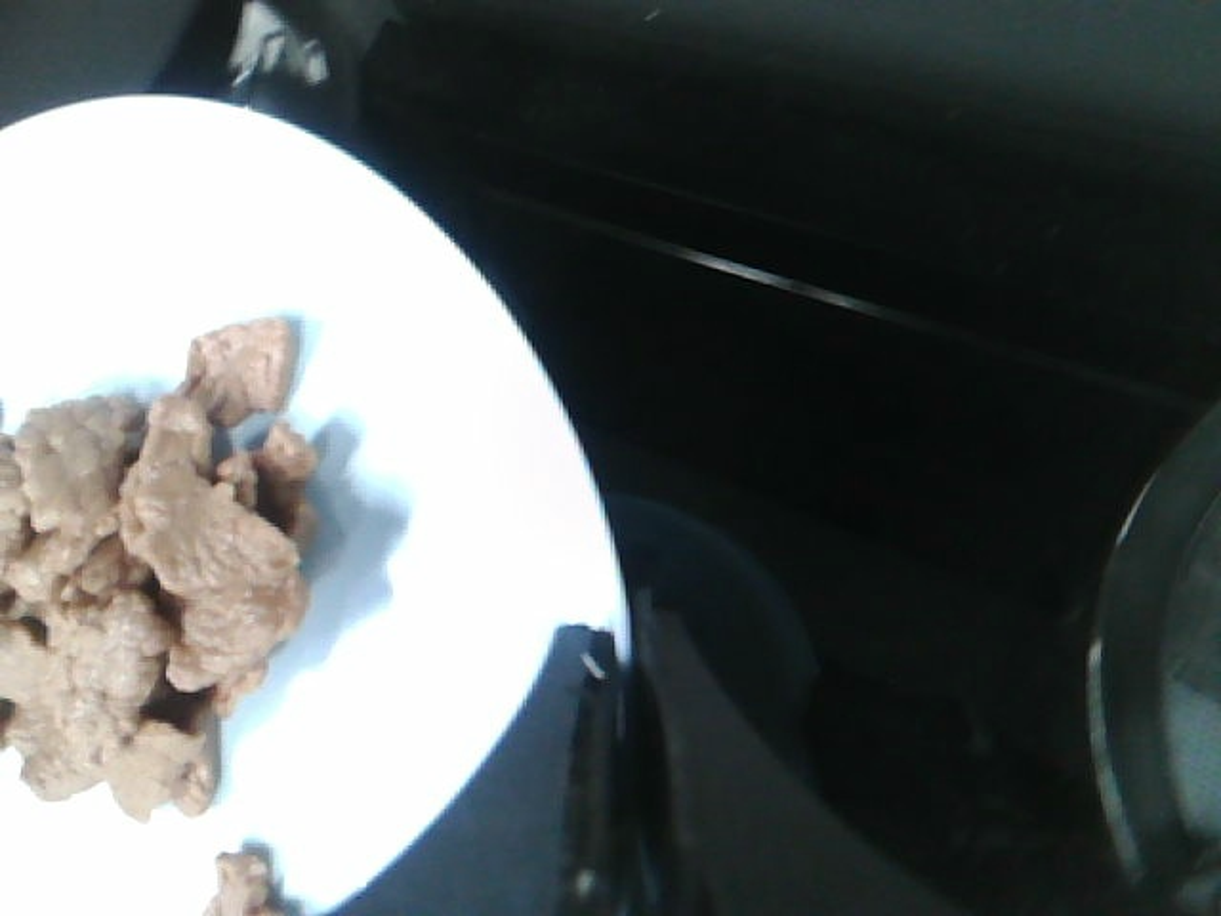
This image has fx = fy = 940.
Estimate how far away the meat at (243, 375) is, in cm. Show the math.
Physical size ≈ 1.3 cm
Endpoints: (227, 326), (255, 411)
Size in the image = √((255 - 227)² + (411 - 326)²) = 89 px
Depth = focal length · physical size / size in the image = 940 · 1.3 / 89 = 13.7 cm
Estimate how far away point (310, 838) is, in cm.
14.1
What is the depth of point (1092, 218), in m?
0.24
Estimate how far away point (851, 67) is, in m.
0.27
